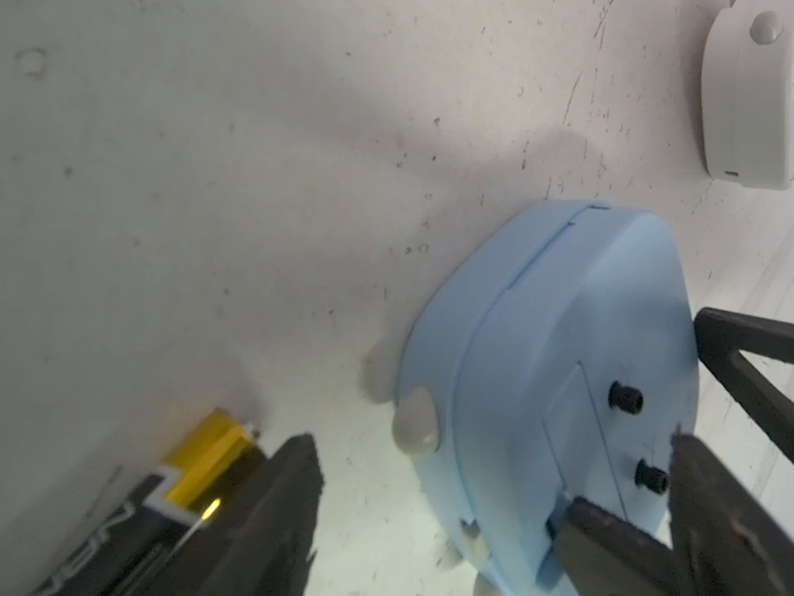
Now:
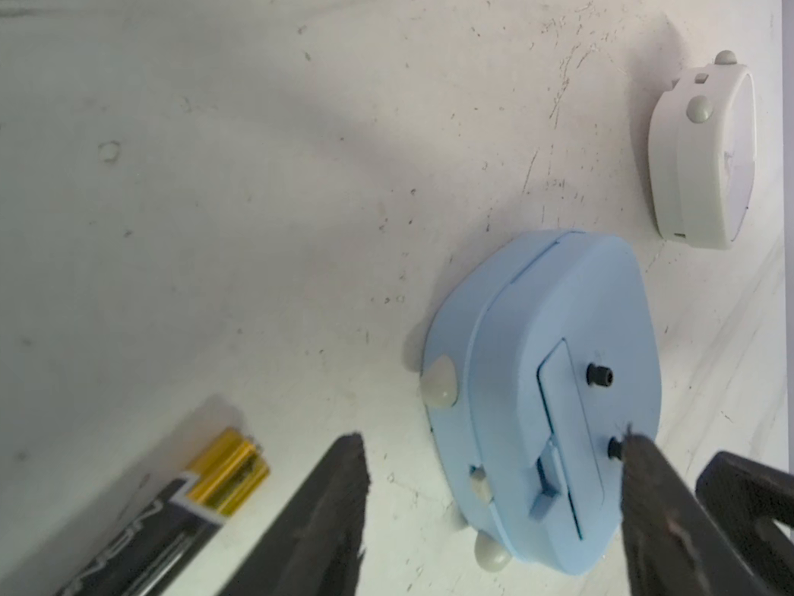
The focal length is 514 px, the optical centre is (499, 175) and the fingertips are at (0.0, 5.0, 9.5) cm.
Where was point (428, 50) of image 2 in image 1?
out of view
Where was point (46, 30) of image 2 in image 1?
out of view
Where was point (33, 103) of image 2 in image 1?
out of view
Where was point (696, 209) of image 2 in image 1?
[754, 145]
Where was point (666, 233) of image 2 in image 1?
[716, 172]
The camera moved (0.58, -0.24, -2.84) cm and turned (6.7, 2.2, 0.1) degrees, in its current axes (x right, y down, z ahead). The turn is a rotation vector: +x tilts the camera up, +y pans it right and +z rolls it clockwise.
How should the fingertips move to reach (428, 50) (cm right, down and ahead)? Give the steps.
In image 1: out of view, so can't triangulate
Depth by eye ≈ 17.3 cm
Right of the camera ≈ -2.4 cm
Down from the camera ≈ -4.0 cm
Offset = (right, down, depth) - fingertips = (-2.4, -4.0, 17.3) - (0.0, 5.0, 9.5) = (-2.4, -9.0, 7.8) cm
Between the fingers? no
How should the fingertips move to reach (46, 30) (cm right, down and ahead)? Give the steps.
In image 1: out of view, so can't triangulate
Depth by eye ≈ 9.8 cm
Right of the camera ≈ -8.6 cm
Down from the camera ≈ -2.6 cm
Offset = (right, down, depth) - fingertips = (-8.6, -2.6, 9.8) - (0.0, 5.0, 9.5) = (-8.6, -7.6, 0.3) cm
Between the fingers? no
